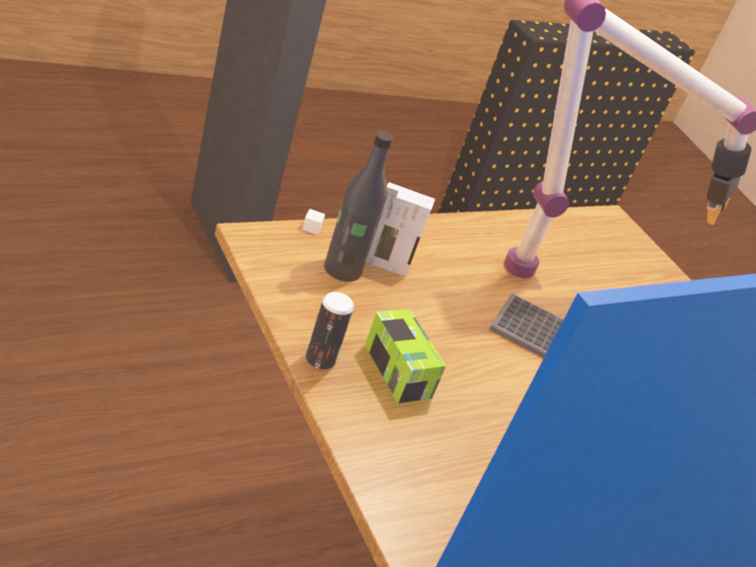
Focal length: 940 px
viewer distance to the cube at (313, 221): 1.86 m
the box at (399, 229) → the point at (545, 321) length: 0.34 m
camera distance the point at (154, 520) minus the box at (399, 229): 0.55 m
farther item, the can at (329, 331) vs the point at (334, 270): the point at (334, 270)
estimated 3D distance, the can at (329, 331) to the cube at (313, 221): 0.40 m
